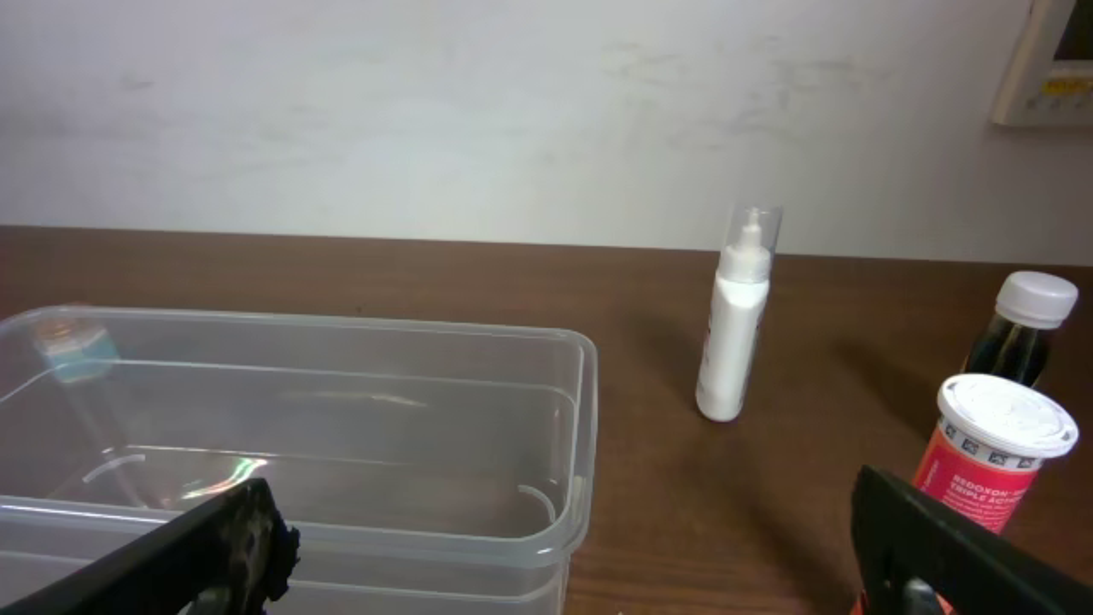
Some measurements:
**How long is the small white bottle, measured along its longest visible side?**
5.4 inches

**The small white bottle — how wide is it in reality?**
1.1 inches

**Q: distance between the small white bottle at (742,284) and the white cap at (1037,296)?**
5.8 inches

